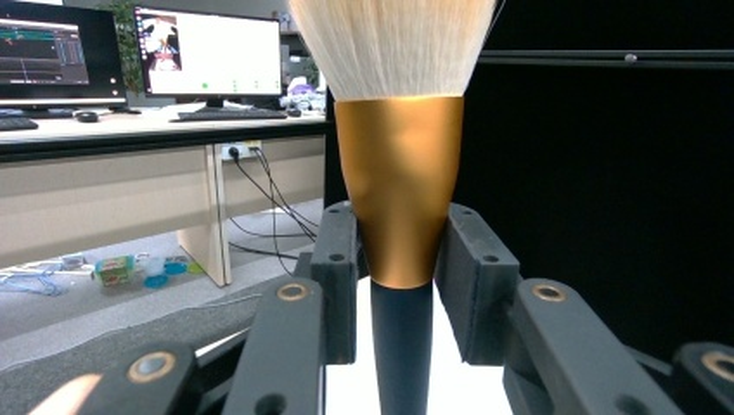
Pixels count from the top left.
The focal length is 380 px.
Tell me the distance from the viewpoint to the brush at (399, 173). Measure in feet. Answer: 0.3
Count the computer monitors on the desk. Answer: Two monitors
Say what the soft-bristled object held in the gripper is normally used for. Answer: It is normally used for applying makeup such as powder.
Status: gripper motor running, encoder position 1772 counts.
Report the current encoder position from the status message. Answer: The encoder position is 1772 counts.
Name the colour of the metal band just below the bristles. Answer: Gold
